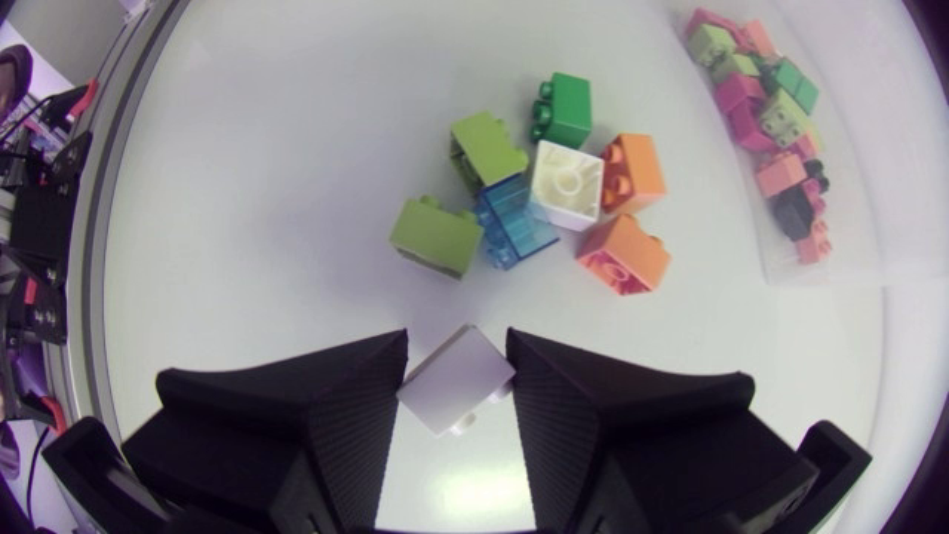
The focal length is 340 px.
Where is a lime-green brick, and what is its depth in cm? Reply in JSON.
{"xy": [436, 236], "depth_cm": 12.5}
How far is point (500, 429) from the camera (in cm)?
14.0
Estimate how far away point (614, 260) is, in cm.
13.1
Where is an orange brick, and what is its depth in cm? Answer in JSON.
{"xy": [633, 184], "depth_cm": 13.4}
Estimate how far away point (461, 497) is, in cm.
13.2
